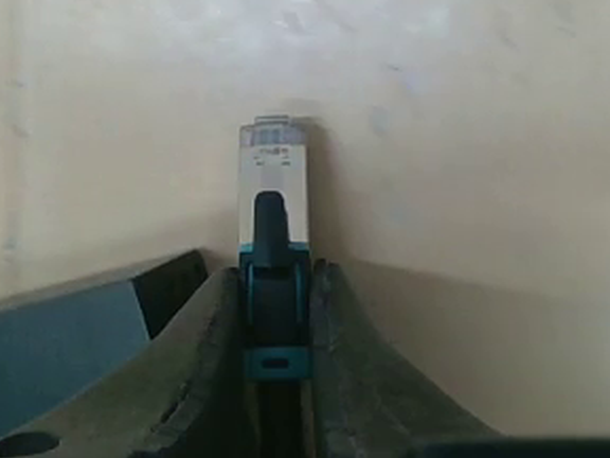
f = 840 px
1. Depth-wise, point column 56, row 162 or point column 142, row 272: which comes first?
Point column 142, row 272.
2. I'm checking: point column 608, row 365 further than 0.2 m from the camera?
No.
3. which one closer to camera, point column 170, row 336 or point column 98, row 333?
Point column 170, row 336.
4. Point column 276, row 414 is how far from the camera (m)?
0.130 m.
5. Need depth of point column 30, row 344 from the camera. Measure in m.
0.144 m.
